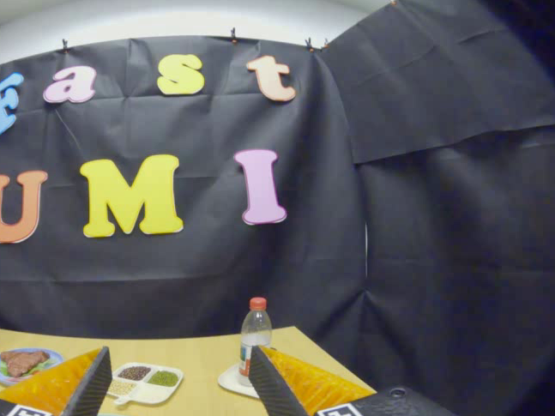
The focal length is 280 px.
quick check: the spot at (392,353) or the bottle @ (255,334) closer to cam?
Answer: The bottle @ (255,334).
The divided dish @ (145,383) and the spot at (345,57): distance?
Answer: Around 1506 millimetres.
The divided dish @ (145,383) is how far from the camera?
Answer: Around 411 millimetres.
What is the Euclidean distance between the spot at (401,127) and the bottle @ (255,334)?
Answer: Around 906 millimetres.
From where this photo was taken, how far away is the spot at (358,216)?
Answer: Around 1068 millimetres.
